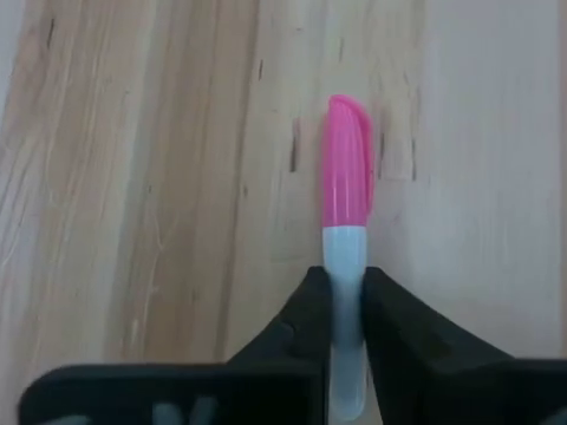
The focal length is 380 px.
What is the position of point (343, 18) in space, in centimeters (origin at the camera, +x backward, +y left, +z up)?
(-11.9, -1.9, 6.1)

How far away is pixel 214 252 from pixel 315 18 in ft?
0.258

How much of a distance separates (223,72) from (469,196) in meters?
0.083

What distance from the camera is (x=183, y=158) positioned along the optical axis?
0.117m

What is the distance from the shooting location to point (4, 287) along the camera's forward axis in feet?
0.378

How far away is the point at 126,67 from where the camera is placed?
12.2 centimetres

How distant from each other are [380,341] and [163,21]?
0.114 metres

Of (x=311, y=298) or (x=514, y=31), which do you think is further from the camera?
(x=514, y=31)

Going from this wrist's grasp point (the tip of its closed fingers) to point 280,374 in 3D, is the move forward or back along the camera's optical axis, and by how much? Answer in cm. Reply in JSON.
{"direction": "back", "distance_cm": 7.2}

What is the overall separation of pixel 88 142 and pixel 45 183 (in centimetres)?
1.7

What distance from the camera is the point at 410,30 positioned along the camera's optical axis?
0.117 m

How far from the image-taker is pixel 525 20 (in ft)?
0.376

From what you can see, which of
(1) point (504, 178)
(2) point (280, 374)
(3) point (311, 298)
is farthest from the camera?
(1) point (504, 178)

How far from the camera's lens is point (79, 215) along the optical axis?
0.382 ft

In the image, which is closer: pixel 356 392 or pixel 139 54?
pixel 356 392

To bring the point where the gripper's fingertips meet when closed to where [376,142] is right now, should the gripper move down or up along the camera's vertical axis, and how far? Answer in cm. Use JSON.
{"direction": "up", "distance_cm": 4.0}

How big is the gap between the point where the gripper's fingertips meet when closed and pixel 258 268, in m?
0.025

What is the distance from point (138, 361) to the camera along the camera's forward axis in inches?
4.30

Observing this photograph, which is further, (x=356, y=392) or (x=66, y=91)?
(x=66, y=91)

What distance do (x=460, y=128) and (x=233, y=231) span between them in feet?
0.242

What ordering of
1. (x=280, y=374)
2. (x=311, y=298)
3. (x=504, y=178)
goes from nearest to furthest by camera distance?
1. (x=280, y=374)
2. (x=311, y=298)
3. (x=504, y=178)

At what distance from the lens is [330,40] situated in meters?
0.118

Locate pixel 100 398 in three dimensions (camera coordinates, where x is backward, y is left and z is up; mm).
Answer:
(-38, 17, -18)

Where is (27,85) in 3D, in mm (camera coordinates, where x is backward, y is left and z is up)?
(-124, 79, 39)

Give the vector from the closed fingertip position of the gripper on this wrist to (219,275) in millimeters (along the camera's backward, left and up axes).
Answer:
(-3, 36, 1)

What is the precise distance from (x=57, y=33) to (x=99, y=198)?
0.184 feet

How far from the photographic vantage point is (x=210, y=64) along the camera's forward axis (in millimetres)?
120
